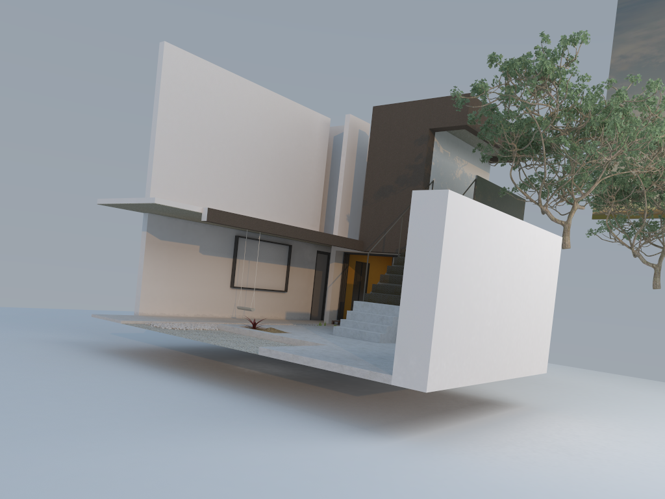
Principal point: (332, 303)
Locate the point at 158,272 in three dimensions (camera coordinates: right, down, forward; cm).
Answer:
(-380, -68, 1250)

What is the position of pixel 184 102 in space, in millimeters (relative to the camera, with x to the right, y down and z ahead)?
(-3253, -4412, 12568)

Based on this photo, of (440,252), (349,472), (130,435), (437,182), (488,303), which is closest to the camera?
(349,472)

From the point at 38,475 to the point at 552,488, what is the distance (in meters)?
4.68

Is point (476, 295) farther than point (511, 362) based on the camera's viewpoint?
No

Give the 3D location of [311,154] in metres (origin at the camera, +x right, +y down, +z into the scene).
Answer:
(-0.59, -4.13, 15.92)

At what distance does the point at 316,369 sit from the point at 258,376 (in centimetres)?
187

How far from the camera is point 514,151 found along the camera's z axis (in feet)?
39.1

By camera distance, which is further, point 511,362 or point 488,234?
point 511,362

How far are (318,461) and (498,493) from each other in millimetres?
1741

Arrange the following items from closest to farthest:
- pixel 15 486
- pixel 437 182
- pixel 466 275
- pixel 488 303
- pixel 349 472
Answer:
1. pixel 15 486
2. pixel 349 472
3. pixel 466 275
4. pixel 488 303
5. pixel 437 182

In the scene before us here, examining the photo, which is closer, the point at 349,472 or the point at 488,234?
the point at 349,472

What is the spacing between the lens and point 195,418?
693 centimetres

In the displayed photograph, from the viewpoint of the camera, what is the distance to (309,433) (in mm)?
6789

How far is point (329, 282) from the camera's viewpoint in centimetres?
1597

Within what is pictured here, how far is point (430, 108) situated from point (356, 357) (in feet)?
26.3

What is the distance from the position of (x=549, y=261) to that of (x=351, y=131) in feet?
26.9

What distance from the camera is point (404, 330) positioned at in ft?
22.6

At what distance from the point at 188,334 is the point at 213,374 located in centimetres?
84

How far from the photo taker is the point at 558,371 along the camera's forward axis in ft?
53.6

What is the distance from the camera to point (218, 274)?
13798 millimetres

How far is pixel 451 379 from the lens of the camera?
7.12 metres

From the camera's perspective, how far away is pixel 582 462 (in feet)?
22.2
